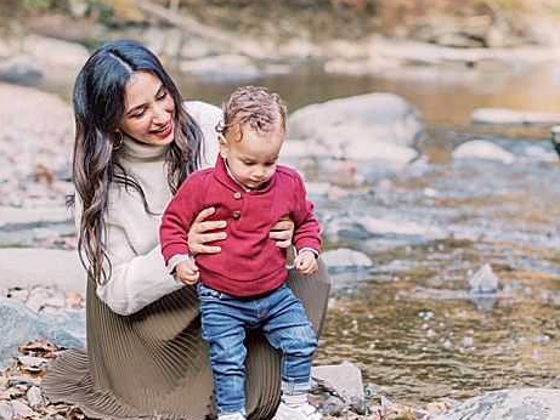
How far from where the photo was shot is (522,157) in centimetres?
929

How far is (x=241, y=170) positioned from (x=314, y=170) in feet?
19.7

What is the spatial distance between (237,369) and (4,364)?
104 centimetres

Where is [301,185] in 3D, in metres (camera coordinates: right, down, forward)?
(0.06, -0.07, 2.75)

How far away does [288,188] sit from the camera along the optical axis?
2.66 meters

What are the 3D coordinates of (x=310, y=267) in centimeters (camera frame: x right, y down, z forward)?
(8, 16, 267)

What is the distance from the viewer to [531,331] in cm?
449

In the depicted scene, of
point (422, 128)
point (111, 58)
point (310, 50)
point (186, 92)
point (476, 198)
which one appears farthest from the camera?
point (310, 50)

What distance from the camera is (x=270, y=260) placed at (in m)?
2.68

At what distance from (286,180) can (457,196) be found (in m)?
5.09

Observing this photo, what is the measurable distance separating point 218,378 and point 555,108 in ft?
39.2

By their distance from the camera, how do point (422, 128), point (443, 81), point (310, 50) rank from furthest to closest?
point (310, 50)
point (443, 81)
point (422, 128)

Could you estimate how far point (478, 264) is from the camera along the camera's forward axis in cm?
568

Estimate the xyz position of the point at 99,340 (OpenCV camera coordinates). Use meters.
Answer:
(-0.55, 0.40, 2.98)

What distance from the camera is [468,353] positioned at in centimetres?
414

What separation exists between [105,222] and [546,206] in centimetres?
513

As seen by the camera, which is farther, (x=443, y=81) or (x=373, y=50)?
(x=373, y=50)

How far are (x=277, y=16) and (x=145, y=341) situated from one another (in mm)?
21061

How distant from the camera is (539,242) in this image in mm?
6247

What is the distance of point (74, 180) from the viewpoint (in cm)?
283

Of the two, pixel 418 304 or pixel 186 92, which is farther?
pixel 186 92

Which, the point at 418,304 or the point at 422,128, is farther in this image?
the point at 422,128

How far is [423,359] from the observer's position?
159 inches
